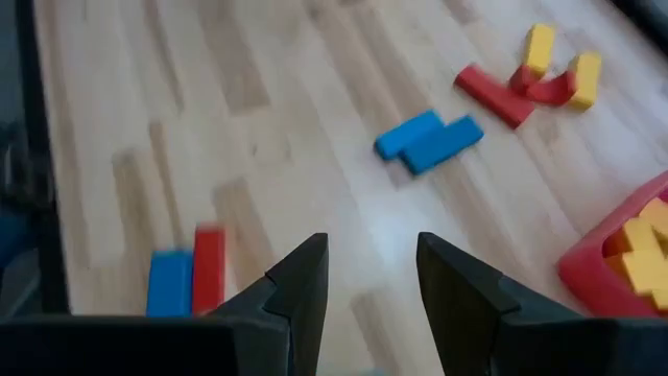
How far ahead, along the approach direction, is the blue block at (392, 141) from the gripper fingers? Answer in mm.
The along-axis distance from the fingertips to the blue block at (392, 141) works out to 253 mm.
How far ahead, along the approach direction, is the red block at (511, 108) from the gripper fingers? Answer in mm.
The along-axis distance from the fingertips to the red block at (511, 108) works out to 289 mm.
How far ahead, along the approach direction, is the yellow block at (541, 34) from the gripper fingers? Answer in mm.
The along-axis distance from the fingertips to the yellow block at (541, 34) works out to 364 mm.
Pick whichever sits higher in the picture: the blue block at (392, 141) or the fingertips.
The blue block at (392, 141) is higher in the picture.
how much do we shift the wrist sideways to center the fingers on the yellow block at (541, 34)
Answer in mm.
Centering the tool tip on the yellow block at (541, 34) calls for a sideways translation of 239 mm right.
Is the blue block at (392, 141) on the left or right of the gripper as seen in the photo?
Relative to the gripper, the blue block at (392, 141) is on the right.
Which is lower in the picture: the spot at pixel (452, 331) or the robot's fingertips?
In the picture, the spot at pixel (452, 331) appears lower than the robot's fingertips.
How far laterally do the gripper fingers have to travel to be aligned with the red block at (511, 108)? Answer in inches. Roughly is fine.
For the fingers to line up with the red block at (511, 108), the hand should shift 7 in right.
